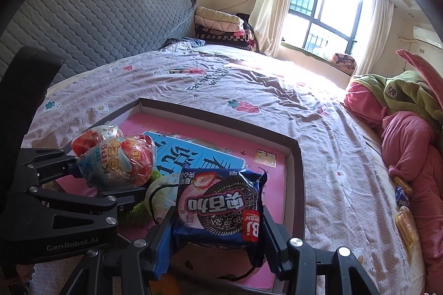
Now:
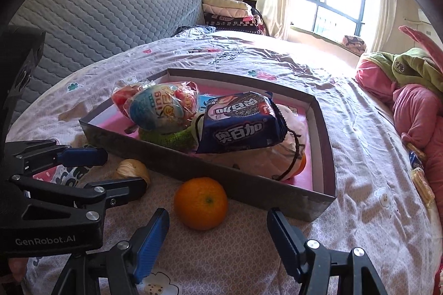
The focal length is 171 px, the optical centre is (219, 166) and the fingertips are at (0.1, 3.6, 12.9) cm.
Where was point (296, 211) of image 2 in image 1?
out of view
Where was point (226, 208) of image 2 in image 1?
[179, 291]
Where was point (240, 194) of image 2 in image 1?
[192, 281]
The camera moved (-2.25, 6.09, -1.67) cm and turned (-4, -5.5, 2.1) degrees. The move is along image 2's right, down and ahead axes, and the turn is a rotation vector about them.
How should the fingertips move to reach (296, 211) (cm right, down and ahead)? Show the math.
Match in image 1: out of view, so can't triangulate
Estimated depth ≈ 12.6 cm
Right of the camera ≈ 6.3 cm
Down from the camera ≈ 3.7 cm
Offset = (right, down, depth) - fingertips = (6.3, 3.7, 12.6) - (0.1, 3.6, 12.9) = (6.2, 0.1, -0.3) cm
Between the fingers? no
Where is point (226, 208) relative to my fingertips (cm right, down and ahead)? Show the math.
Match in image 1: (179, 291)
Lens distortion: too large to triangulate
Estimated depth ≈ 12.2 cm
Right of the camera = (x - centre x) × depth / focal length = (226 - 219) × 12.2 / 171 = 0.5 cm
Down from the camera = (y - centre y) × depth / focal length = (208 - 166) × 12.2 / 171 = 3.0 cm
Offset = (right, down, depth) - fingertips = (0.5, 3.0, 12.2) - (0.1, 3.6, 12.9) = (0.4, -0.6, -0.7) cm
Between the fingers? yes
